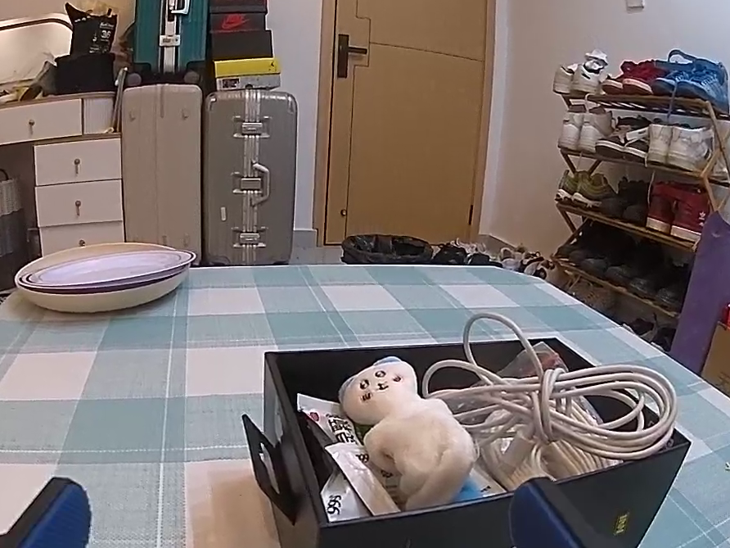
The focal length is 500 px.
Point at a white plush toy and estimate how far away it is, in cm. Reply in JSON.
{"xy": [416, 439], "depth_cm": 18.1}
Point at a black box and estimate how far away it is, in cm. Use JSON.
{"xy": [233, 43], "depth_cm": 170.2}
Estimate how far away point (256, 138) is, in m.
1.74
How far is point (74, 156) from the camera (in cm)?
164.9
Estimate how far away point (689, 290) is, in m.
1.11
